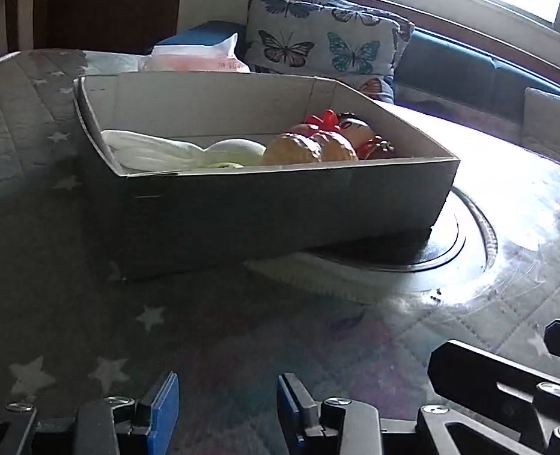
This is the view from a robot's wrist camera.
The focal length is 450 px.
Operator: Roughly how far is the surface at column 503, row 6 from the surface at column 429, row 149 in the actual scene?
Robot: about 260.7 cm
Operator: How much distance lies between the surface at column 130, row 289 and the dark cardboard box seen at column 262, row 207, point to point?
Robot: about 9.2 cm
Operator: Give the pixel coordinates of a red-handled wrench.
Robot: I can't find the red-handled wrench in this picture.
